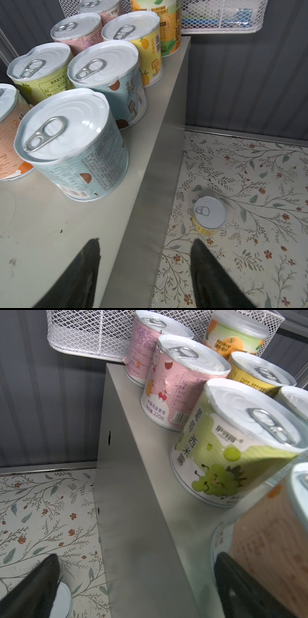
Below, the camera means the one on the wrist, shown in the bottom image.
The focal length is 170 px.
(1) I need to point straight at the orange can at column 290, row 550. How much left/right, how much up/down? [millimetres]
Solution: 59 to the right, then 30 up
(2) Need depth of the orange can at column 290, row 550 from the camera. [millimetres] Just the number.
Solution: 66
